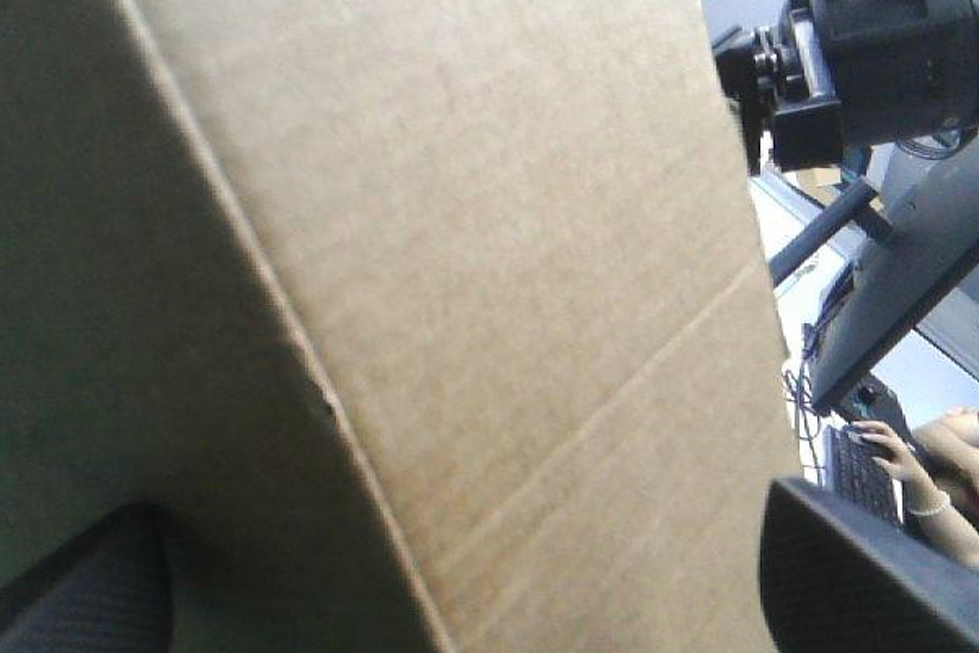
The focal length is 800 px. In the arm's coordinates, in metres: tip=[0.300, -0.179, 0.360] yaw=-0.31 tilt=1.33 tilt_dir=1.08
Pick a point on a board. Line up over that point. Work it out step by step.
Board: at (508, 312)
Where the gripper would land: (465, 549)
Gap right in the picture ≈ -0.009 m (measured in the arm's xy plane; from this camera angle, the point appears right of the landing spot)
Gap up in the picture ≈ 0.024 m
Picture right, in the arm's axes = (cos(yaw), sin(yaw)) = (cos(-0.31), sin(-0.31)) = (0.952, -0.305)
Picture up, in the arm's axes = (-sin(yaw), cos(yaw)) = (0.305, 0.952)
Move = gap right × picture right + gap up × picture up = -0.009 × (0.952, -0.305) + 0.024 × (0.305, 0.952) = (-0.001, 0.026) m
New position = tip + move = (0.300, -0.179) + (-0.001, 0.026) = (0.299, -0.153) m
Length of the move = √((-0.001)² + 0.026²) = 0.026 m
Lined up to begin with (within 0.02 m)? 0.026 ≥ 0.02, so no
